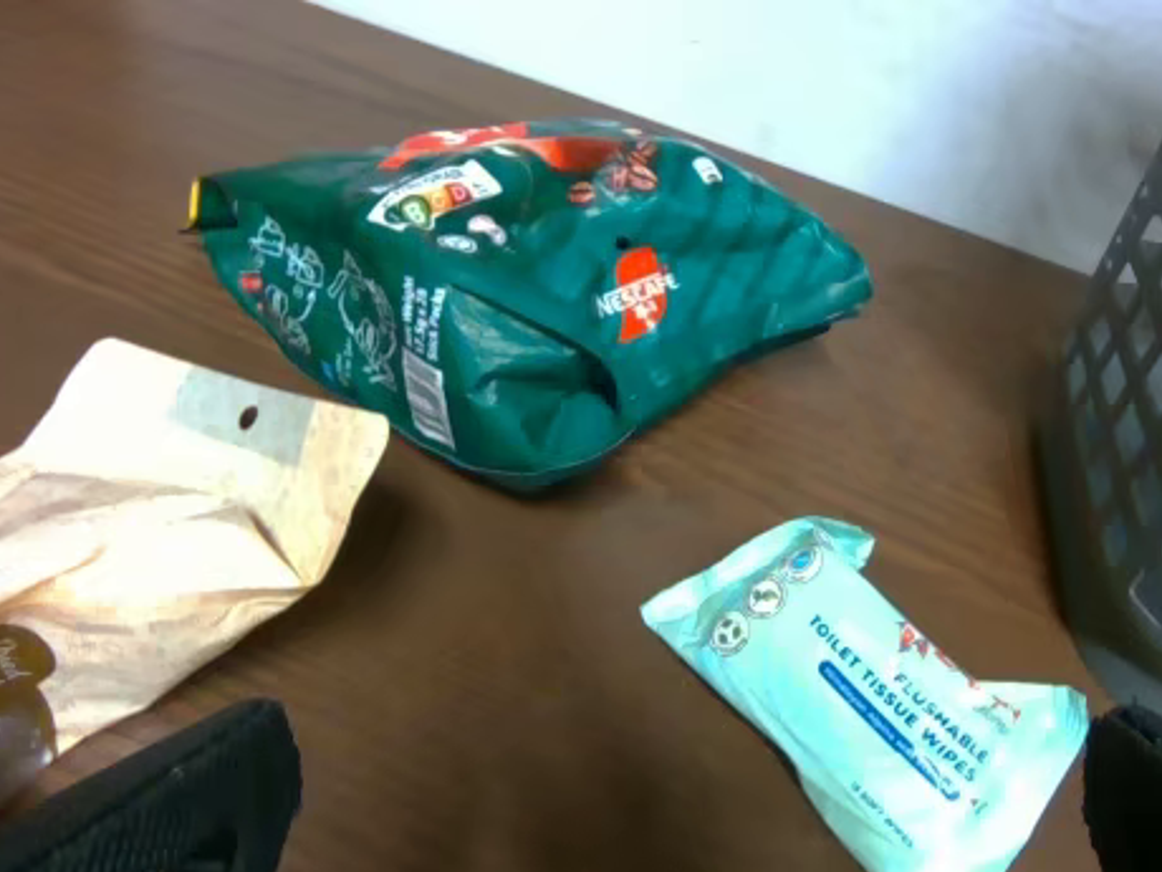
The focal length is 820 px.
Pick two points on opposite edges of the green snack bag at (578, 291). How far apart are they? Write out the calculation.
Real size ≈ 22.9 cm
Endpoints: (283, 349), (841, 241)
Size in pixels = √((841 − 283)² + (349 − 241)²) = 568 px
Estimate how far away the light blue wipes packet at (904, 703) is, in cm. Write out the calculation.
Real size ≈ 11.5 cm
Endpoints: (758, 538), (1024, 840)
Size in pixels = √((1024 − 758)² + (840 − 538)²) = 402 px
Depth = focal length × real size / size in pixels = 820 × 11.5 / 402 = 23.5 cm
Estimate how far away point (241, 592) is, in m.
0.194
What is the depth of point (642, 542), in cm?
30.3
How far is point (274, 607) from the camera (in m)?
0.198
